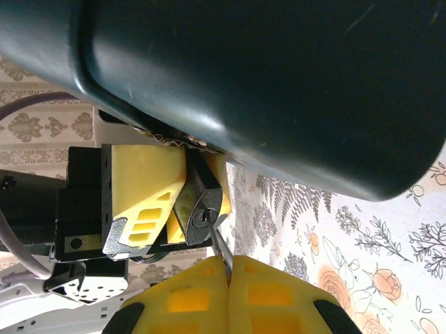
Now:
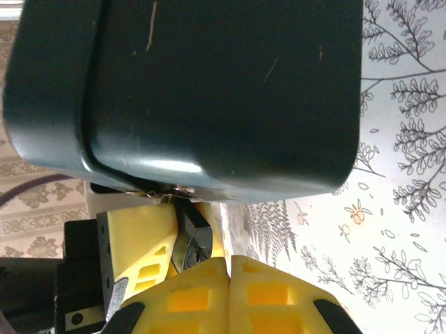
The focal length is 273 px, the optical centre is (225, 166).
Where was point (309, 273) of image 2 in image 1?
[345, 235]
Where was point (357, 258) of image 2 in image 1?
[427, 223]
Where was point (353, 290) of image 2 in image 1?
[411, 257]
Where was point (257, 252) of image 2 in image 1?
[270, 210]
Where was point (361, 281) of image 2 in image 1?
[427, 248]
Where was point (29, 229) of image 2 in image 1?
[20, 164]
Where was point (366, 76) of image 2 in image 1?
out of view
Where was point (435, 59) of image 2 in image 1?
out of view
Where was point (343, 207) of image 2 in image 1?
hidden
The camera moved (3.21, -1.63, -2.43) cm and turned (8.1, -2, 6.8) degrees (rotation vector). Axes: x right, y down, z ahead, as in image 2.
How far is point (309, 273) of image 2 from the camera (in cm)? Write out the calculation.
In image 1: (345, 235)
Lens distortion: small
Without the rotation = (345, 235) rotated by (-8.1, 2, -6.8) degrees = (372, 263)
Parallax in x = 372 − 309 = 63 px
Pixels from centre = 372 − 225 = 147 px
Depth = (focal length × move right − pixels from centre × move ahead) ÷ parallax = (273 × 3.21 − 147 × (-2.43)) ÷ 63 = (876.33 − (-357.21)) ÷ 63 = 1233.54 ÷ 63 = 19.6 cm
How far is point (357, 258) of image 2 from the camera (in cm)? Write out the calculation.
In image 1: (427, 223)
Lens distortion: small
Without the rotation = (427, 223) rotated by (-8.1, 2, -6.8) degrees = (458, 240)
Parallax in x = 458 − 357 = 101 px
Pixels from centre = 458 − 225 = 233 px
Depth = (focal length × move right − pixels from centre × move ahead) ÷ parallax = (273 × 3.21 − 233 × (-2.43)) ÷ 101 = (876.33 − (-566.19)) ÷ 101 = 1442.52 ÷ 101 = 14.3 cm
